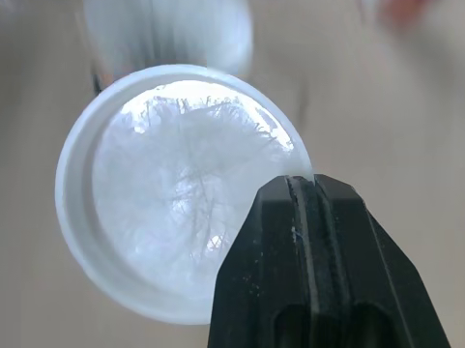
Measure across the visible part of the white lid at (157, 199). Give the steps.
Real size ≈ 6.7 cm
Endpoints: (97, 284), (243, 82)
Size in the image = √((243 - 97)² + (284 - 82)²) = 249 px
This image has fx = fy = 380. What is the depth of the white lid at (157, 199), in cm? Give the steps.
Distance from the camera = focal length × real size / size in the image = 380 × 6.7 / 249 = 10.2 cm
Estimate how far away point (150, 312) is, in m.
0.104
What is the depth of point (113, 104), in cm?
10.2
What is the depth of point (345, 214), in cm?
7.2
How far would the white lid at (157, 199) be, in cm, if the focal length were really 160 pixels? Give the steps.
Distance from the camera = focal length × real size / size in the image = 160 × 6.7 / 249 = 4.3 cm
